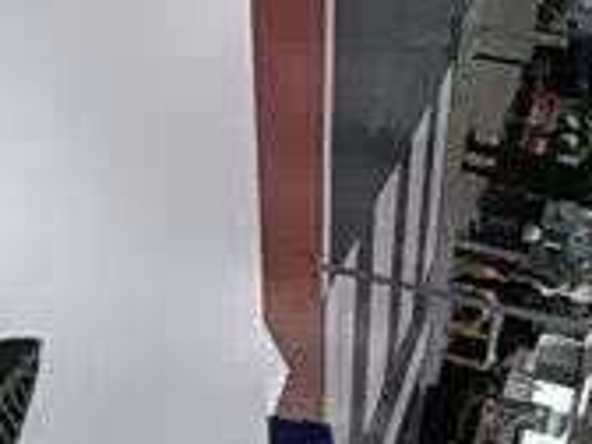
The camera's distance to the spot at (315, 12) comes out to ten feet.
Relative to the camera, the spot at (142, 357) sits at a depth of two feet.
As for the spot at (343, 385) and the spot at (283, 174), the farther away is the spot at (343, 385).
